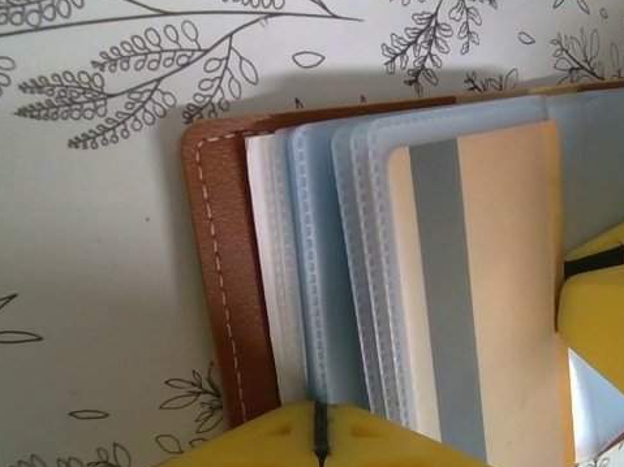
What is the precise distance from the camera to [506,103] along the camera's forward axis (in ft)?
0.322

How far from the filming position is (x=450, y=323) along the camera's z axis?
92mm

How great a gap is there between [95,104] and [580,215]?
110 mm

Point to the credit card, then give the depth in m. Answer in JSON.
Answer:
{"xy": [503, 295], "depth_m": 0.101}

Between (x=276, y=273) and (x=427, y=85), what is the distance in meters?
0.054

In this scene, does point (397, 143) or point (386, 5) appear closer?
point (397, 143)

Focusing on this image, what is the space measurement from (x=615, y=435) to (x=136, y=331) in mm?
132

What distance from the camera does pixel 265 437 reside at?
0.077 meters

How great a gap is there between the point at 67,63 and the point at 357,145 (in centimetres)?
4.6

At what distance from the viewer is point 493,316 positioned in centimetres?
10.0

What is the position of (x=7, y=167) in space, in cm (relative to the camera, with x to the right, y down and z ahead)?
(-4.4, -1.0, 7.3)

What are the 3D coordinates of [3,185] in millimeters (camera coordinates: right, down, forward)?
(-45, -7, 73)

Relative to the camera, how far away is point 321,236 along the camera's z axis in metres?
0.088

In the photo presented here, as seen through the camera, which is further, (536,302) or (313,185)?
(536,302)

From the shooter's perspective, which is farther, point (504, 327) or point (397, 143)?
point (504, 327)

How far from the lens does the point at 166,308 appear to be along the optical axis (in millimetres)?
86

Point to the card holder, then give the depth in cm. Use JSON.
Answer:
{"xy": [229, 284], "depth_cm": 8.6}

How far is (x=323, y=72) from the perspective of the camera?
97 mm

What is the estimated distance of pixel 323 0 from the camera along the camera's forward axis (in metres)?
0.096
